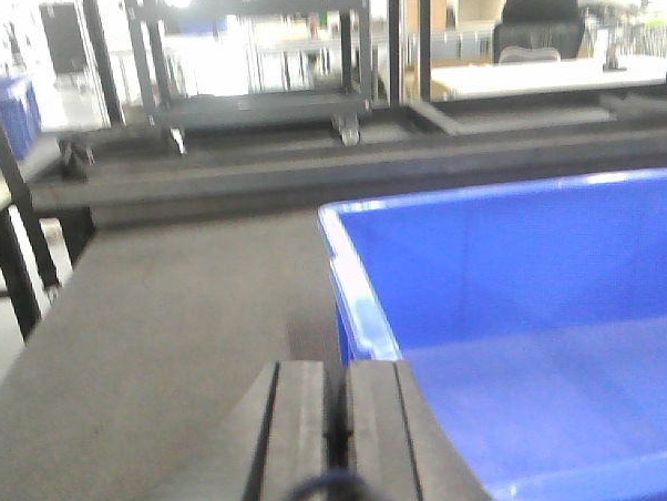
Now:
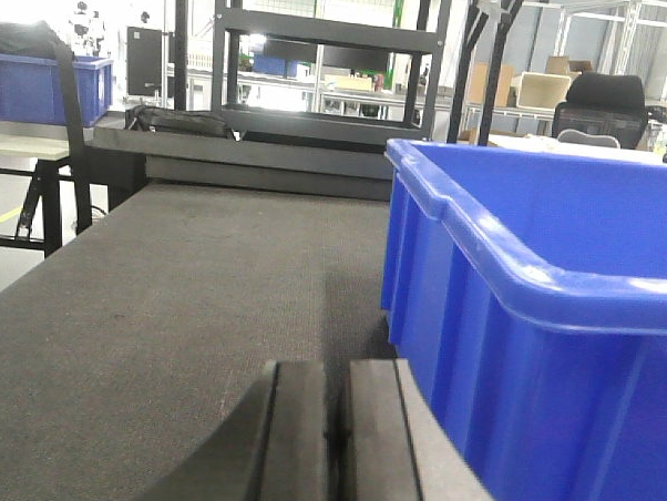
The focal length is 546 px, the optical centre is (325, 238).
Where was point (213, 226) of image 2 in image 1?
[172, 280]
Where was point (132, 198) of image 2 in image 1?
[85, 259]
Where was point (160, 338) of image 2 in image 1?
[142, 451]
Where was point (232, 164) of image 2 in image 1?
[178, 198]
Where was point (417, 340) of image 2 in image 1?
hidden
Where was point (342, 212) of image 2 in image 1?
[295, 230]
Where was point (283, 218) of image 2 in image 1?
[238, 253]
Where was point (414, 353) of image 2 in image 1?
hidden
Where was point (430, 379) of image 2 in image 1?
hidden
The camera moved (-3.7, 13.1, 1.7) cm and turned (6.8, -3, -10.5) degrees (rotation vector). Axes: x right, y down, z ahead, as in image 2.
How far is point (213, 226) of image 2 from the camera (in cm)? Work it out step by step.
In image 1: (172, 280)
Lens distortion: small
Corrected for the turn = (172, 280) rotated by (-6.8, 3, 10.5) degrees = (190, 318)
Parallax in y = 318 - 226 = 92 px
Pixels from centre = 318 - 238 = 80 px
Depth = (focal length * move down - pixels from centre * move ahead) / parallax = (546 * 13.1 - 80 * 1.7) / 92 = (7152.6 - 136) / 92 = 7016.6 / 92 = 76.3 cm
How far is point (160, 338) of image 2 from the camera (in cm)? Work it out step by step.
In image 1: (142, 451)
Lens distortion: small
Corrected for the turn = (142, 451) rotated by (-6.8, 3, 10.5) degrees = (122, 488)
Parallax in y = 488 - 338 = 150 px
Pixels from centre = 488 - 238 = 250 px
Depth = (focal length * move down - pixels from centre * move ahead) / parallax = (546 * 13.1 - 250 * 1.7) / 150 = (7152.6 - 425) / 150 = 6727.6 / 150 = 44.9 cm
